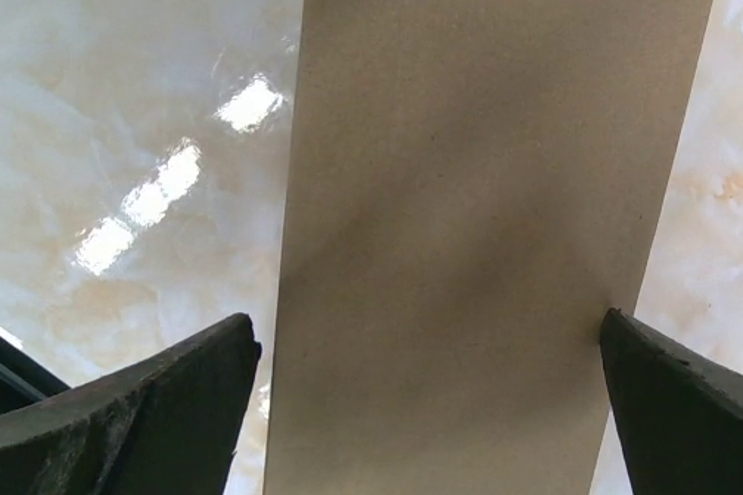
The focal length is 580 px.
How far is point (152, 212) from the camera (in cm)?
17.0
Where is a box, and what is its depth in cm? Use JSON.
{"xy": [504, 36], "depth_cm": 12.7}
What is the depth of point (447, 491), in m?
0.15
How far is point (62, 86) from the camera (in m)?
0.16
